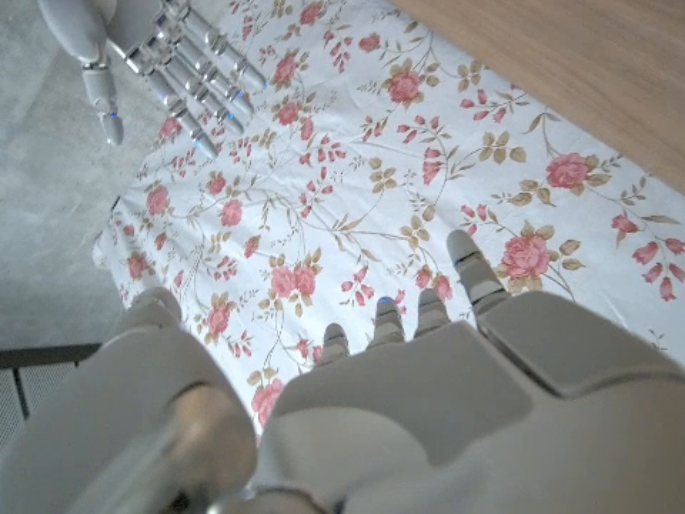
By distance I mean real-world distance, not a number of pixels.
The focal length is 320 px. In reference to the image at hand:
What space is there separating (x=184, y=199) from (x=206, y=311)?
0.281 meters

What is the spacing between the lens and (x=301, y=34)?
69.5cm

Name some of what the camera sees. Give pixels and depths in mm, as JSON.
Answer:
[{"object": "floral cloth", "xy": [351, 170], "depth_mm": 582}]

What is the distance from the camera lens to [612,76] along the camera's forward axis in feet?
1.148

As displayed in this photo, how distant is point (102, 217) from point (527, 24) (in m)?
1.168

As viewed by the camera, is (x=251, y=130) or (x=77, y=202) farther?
(x=77, y=202)

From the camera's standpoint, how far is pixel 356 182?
1.878 feet

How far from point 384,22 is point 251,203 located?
408mm

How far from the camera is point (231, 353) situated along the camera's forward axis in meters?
0.595

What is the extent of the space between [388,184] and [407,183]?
32 millimetres

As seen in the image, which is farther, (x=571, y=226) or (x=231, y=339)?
(x=231, y=339)

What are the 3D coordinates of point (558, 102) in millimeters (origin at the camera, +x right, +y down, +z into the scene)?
(288, -190, 443)

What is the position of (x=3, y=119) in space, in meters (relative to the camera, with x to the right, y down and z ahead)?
(-0.782, -0.291, 0.709)

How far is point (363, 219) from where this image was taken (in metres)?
0.552

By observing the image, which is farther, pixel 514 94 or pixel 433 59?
pixel 433 59

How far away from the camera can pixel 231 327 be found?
2.003 feet

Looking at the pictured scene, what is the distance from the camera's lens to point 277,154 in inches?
26.20

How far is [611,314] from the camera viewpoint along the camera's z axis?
394 millimetres
